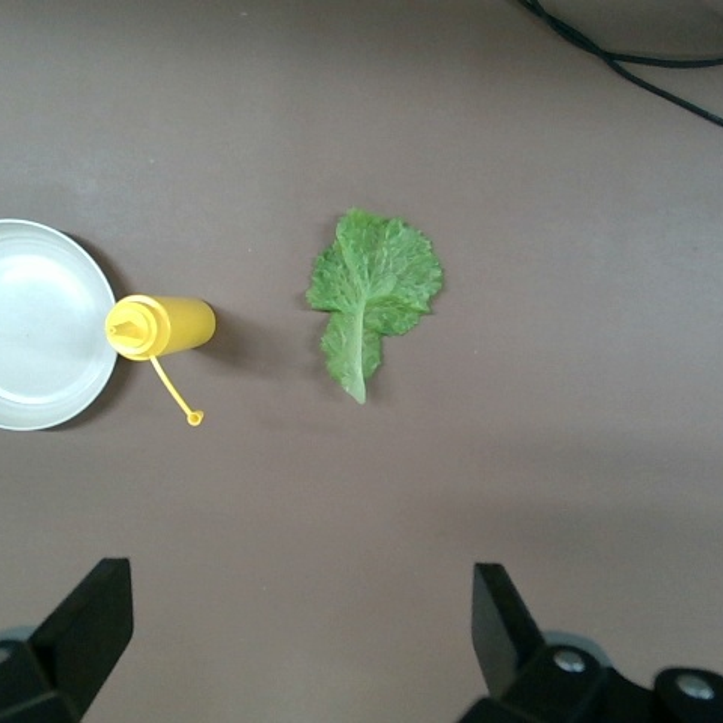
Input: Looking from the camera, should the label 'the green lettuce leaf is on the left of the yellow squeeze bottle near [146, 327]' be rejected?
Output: yes
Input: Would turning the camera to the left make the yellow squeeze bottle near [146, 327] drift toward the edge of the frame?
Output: no
